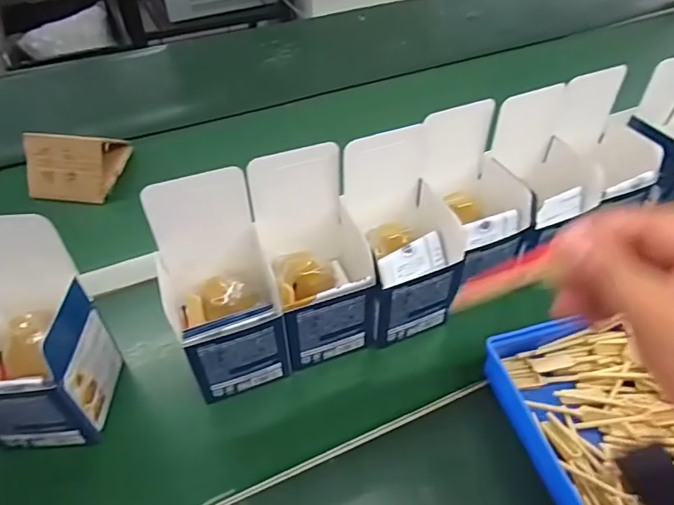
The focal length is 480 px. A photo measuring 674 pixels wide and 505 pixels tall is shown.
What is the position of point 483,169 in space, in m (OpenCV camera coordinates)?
(0.150, -0.086, 0.495)

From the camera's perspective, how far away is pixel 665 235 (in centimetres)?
23.7

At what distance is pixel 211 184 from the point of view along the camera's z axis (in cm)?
41.4

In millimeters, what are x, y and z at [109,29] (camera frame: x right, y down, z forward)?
(-1100, -1076, 2284)

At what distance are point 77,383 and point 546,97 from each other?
0.490 meters

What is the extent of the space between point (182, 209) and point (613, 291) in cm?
31.6

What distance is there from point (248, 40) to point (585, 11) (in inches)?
31.47

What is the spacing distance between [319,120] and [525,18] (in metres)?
0.627

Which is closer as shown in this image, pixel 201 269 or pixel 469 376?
pixel 201 269

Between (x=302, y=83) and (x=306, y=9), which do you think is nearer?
(x=302, y=83)

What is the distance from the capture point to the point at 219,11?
203.7 cm

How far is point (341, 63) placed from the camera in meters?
0.892

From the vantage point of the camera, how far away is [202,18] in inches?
81.30

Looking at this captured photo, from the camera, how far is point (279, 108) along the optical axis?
0.846m

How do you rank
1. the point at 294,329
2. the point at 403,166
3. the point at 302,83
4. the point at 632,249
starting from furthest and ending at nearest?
the point at 302,83 → the point at 403,166 → the point at 294,329 → the point at 632,249

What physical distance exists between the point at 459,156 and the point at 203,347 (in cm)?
30.1

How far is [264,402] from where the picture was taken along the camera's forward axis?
45.9 centimetres

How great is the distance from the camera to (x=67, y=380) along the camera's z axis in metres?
0.362

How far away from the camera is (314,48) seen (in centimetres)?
92.2

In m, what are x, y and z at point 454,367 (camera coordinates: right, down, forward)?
(0.119, 0.117, 0.495)

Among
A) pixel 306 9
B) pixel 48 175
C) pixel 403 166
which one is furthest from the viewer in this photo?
pixel 306 9

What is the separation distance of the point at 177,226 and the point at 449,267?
24.2cm

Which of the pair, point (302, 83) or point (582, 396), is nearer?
point (582, 396)
